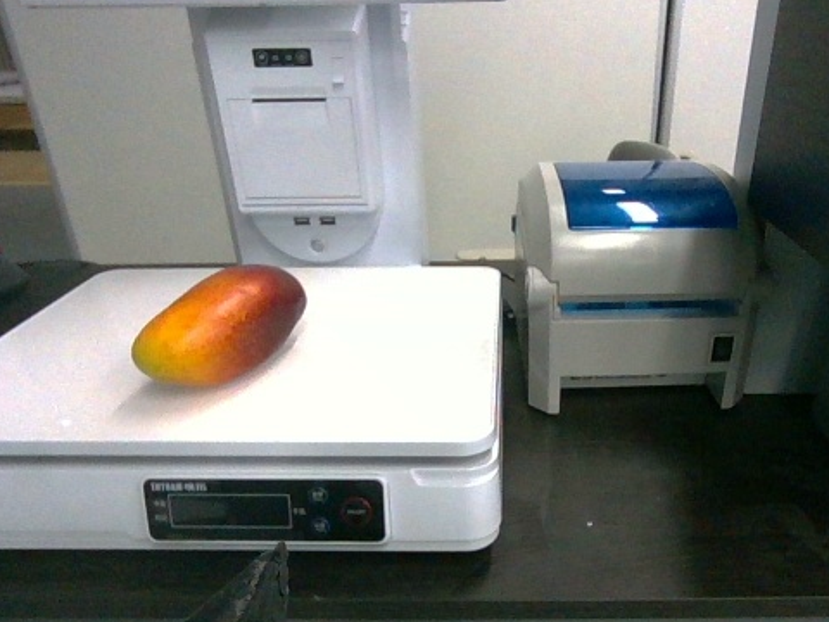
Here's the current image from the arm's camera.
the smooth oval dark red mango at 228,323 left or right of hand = left
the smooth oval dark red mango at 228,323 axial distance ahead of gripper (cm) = 29.4
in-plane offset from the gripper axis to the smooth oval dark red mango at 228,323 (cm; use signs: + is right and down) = -16.9, 8.8
